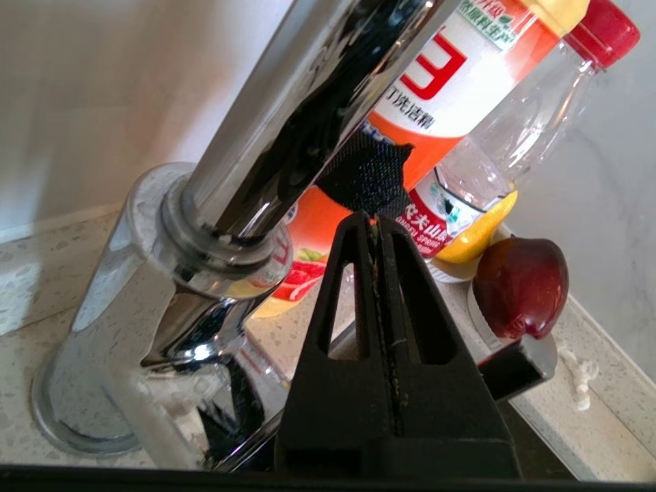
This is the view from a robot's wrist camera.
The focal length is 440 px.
From where this photo was taken, how far away is the spot at <197, 409>?
[A] 48mm
[B] 75mm
[C] 184mm
[D] 118mm
[D]
From where this photo was taken, how far away is the spot at <32, 450>?
[A] 24mm
[B] 80mm
[C] 148mm
[D] 43mm
[C]
From where this photo was taken, how far away is the spot at <119, 359>?
[A] 118mm
[B] 63mm
[C] 33mm
[A]
From where this photo was taken, how far away is the spot at <293, 70>?
[A] 48mm
[B] 82mm
[B]
From where this photo was taken, how far away is the spot at <32, 150>?
[A] 125mm
[B] 428mm
[C] 231mm
[D] 67mm
[A]
From where this photo was taken, how far away is the spot at <159, 416>?
[A] 79mm
[B] 115mm
[B]
